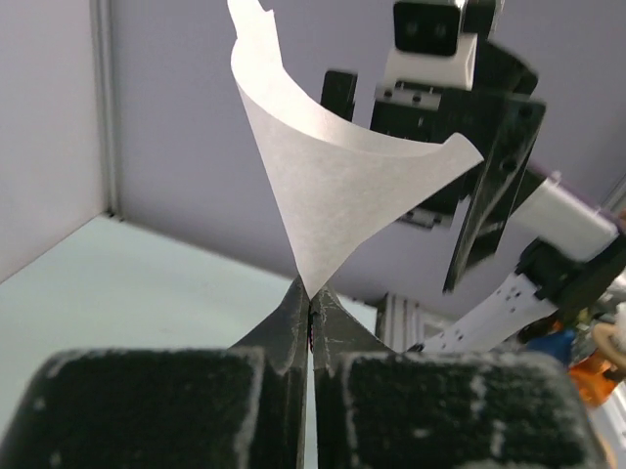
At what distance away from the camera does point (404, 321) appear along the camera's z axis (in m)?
0.886

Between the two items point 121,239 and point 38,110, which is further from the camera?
point 121,239

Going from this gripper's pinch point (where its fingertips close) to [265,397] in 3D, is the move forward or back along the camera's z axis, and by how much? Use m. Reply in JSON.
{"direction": "back", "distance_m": 0.108}

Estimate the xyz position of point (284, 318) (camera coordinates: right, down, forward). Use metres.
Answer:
(-0.008, 0.021, 0.101)

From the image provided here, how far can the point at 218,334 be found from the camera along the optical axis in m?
0.728

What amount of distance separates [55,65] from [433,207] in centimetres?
74.1

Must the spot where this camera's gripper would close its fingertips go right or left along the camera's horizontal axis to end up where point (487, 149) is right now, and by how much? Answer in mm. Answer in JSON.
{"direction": "right", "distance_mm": 104}

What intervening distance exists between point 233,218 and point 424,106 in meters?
0.728

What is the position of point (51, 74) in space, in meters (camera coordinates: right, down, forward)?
(-0.474, -0.291, 0.676)

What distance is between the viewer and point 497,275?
86.8 cm

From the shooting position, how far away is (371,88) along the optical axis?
702mm

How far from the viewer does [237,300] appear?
810mm

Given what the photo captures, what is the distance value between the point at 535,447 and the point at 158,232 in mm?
1059

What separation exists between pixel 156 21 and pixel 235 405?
869mm

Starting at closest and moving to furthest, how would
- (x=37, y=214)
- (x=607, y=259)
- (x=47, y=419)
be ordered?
(x=47, y=419), (x=607, y=259), (x=37, y=214)

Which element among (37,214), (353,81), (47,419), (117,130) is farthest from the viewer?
(117,130)

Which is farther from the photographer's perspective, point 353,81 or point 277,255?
point 277,255

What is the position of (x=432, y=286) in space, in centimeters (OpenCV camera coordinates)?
(27.9, 11.8, 91.6)

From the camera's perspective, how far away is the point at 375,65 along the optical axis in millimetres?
681

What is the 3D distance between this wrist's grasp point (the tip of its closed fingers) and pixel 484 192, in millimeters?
135

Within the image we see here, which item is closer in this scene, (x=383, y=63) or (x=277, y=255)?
(x=383, y=63)

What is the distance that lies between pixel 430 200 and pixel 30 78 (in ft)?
2.341

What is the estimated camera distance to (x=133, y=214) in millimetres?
986

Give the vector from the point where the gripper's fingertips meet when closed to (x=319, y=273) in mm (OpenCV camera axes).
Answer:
(3, -5, -17)

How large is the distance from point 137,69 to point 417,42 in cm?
72.4

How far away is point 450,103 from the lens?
0.242m

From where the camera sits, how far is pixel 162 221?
0.978m
